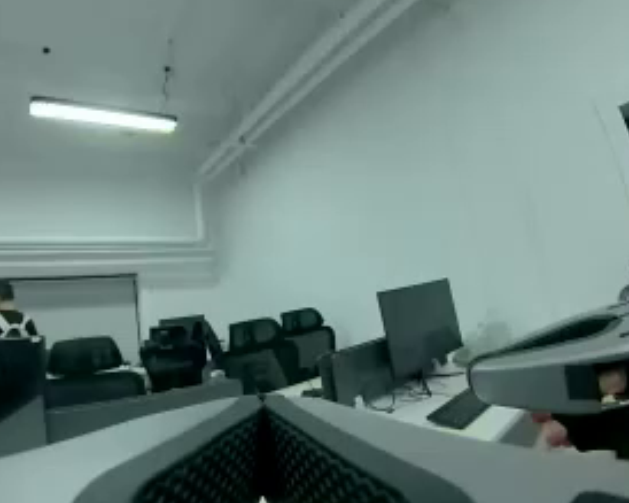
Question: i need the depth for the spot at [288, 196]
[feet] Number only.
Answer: 10.6

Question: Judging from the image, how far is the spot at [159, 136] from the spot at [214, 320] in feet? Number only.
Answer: 7.7

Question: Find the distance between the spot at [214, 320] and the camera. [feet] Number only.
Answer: 13.9

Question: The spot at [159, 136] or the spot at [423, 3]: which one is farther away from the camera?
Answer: spot at [159, 136]

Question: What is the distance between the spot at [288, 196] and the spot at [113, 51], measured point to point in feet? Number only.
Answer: 6.7

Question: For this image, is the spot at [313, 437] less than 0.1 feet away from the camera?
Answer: No.

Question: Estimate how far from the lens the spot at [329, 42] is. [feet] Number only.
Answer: 7.1

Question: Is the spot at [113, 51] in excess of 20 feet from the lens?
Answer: No.

